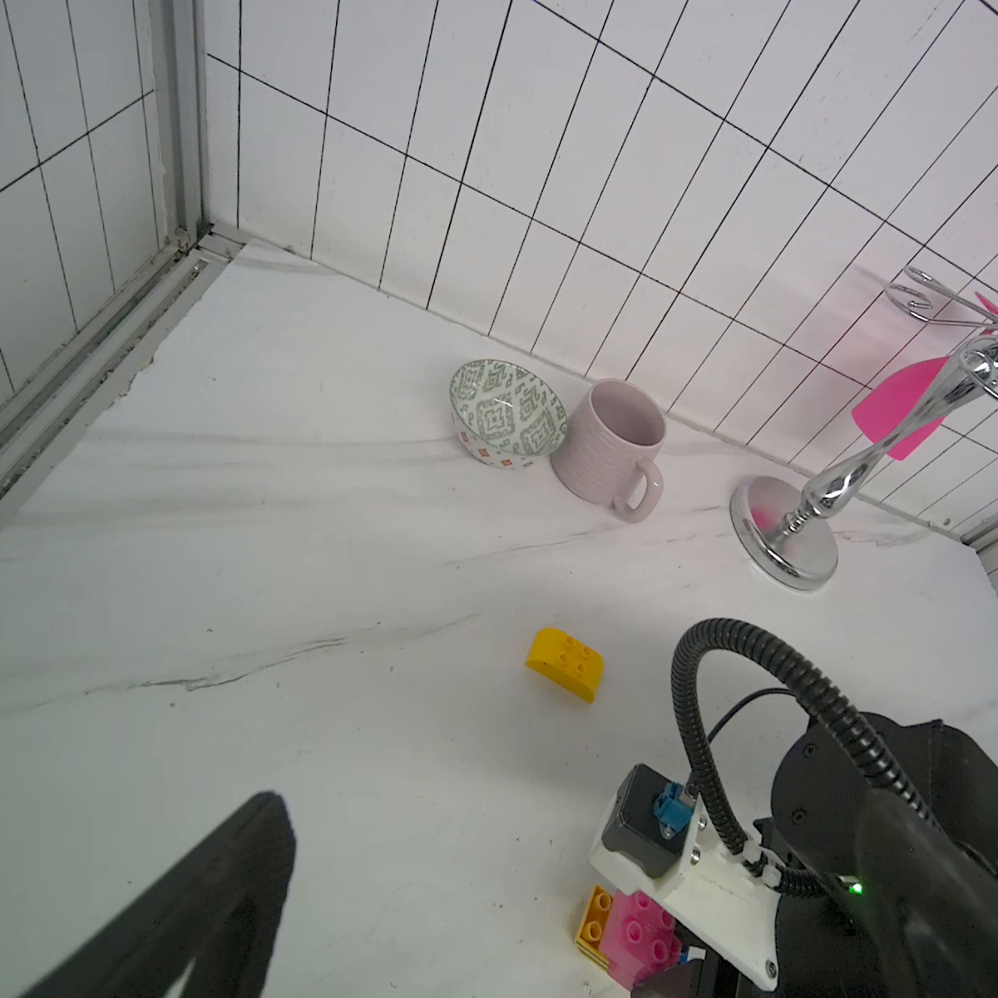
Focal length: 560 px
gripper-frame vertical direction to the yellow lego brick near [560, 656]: down
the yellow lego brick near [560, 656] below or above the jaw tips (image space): above
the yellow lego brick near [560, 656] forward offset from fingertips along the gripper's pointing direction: 28.6 centimeters
